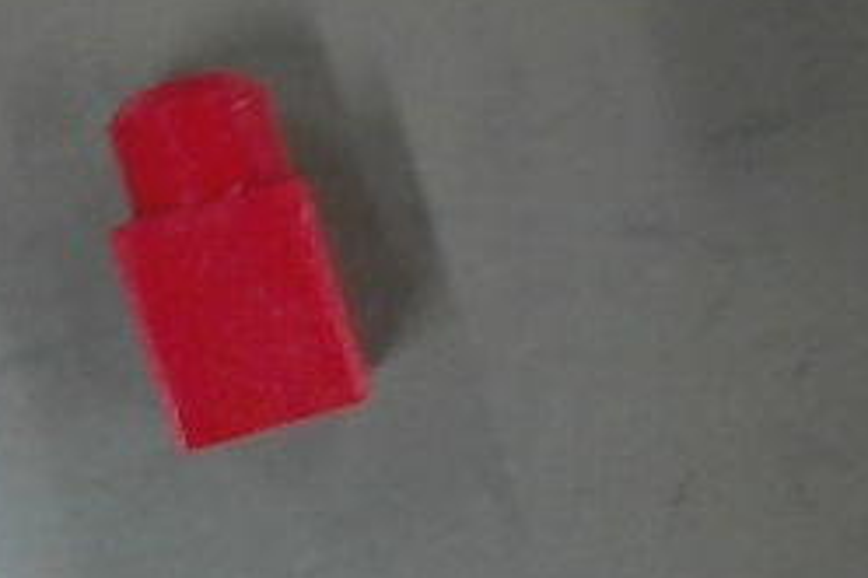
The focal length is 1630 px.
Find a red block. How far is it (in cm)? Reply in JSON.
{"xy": [222, 246], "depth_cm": 25.2}
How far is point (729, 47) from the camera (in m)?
0.29
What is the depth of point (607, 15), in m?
0.29
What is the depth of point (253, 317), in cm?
25.3
